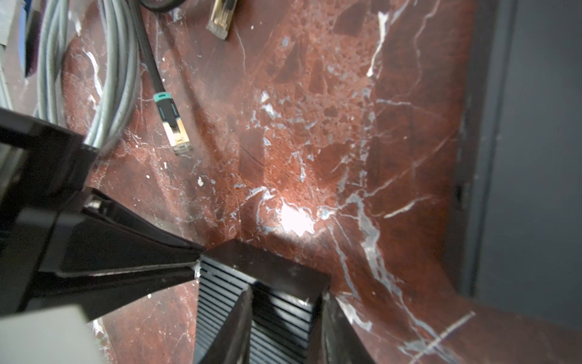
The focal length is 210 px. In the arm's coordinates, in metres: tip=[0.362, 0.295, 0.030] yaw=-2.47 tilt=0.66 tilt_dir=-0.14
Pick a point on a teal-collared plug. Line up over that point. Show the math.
Teal-collared plug: pixel (173, 123)
Where the gripper would land: (281, 300)
Offset right in the image: about -0.080 m
Offset up in the image: about 0.087 m
Image right, in the arm's axes = (cos(yaw), sin(yaw)) = (cos(-2.47), sin(-2.47)) = (-0.783, -0.622)
Image up, in the arm's axes = (-sin(yaw), cos(yaw)) = (0.622, -0.783)
Move = offset right * image right + offset up * image up = -0.080 * (-0.783, -0.622) + 0.087 * (0.622, -0.783) = (0.117, -0.018) m
Goal = tip + move = (0.362, 0.295) + (0.117, -0.018) = (0.479, 0.277) m
Distance to move = sqrt(0.117^2 + (-0.018)^2) = 0.118 m
Already lined up (within 0.02 m)? 0.118 >= 0.02, so no
